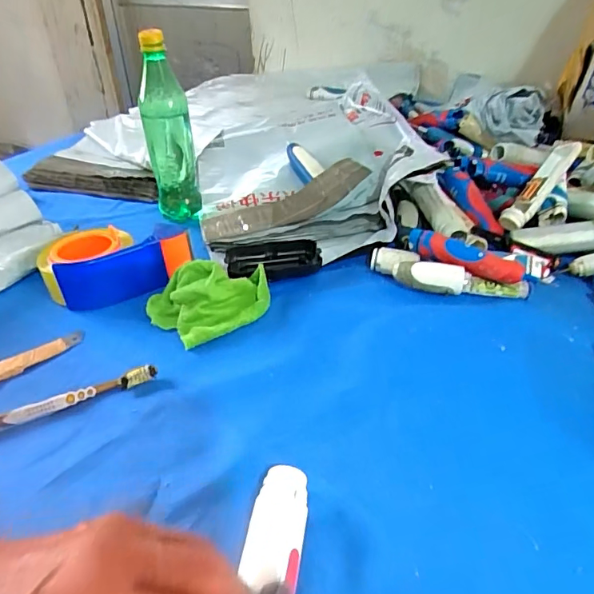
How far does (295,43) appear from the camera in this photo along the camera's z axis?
130.3cm

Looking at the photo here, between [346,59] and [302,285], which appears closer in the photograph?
[302,285]

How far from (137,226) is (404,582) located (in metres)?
0.592

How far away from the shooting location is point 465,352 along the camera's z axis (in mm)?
455

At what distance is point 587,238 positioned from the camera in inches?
21.86

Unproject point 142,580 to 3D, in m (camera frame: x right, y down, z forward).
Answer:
(-0.066, 0.121, 0.207)

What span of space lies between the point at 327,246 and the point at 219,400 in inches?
10.69

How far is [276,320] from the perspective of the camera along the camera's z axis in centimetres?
51.8

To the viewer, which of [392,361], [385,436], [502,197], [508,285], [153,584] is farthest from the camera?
[502,197]

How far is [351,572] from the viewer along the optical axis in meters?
0.304

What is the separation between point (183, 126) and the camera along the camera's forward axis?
2.080 ft

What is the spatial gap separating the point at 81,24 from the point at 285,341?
78.77 inches

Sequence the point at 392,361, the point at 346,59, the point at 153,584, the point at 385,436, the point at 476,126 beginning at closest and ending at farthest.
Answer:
the point at 153,584, the point at 385,436, the point at 392,361, the point at 476,126, the point at 346,59

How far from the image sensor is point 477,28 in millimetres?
1100

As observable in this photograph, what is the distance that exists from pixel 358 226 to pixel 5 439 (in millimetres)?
460

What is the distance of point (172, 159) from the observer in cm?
67.2

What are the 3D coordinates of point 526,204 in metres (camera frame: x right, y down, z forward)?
(0.287, -0.116, 0.599)

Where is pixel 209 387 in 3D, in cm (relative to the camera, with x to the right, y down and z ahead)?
(-7.8, 8.1, 43.0)

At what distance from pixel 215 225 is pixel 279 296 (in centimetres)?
15.0

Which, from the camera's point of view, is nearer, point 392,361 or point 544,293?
point 392,361

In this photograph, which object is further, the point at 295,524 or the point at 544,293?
the point at 544,293

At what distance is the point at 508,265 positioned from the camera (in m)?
0.507

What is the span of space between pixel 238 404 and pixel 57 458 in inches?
5.87
